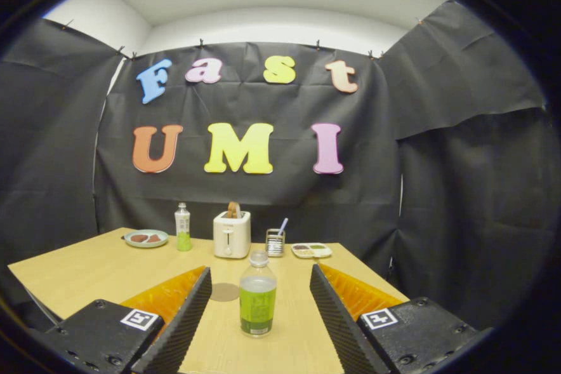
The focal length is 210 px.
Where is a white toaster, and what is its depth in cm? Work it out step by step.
Position in the image: (230, 228)
Edges: (213, 234), (250, 234)
Size in the image = 250 − 213 = 37 px
Real size ≈ 13.1 cm
Distance = focal length × real size ÷ size in the image = 210 × 13.1 ÷ 37 = 74.4 cm
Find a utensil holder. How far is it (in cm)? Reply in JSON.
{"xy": [275, 237], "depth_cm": 74.5}
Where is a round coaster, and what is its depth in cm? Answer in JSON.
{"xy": [224, 289], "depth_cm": 45.7}
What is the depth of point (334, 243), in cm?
88.6
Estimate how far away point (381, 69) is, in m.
0.96
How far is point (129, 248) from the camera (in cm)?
64.8
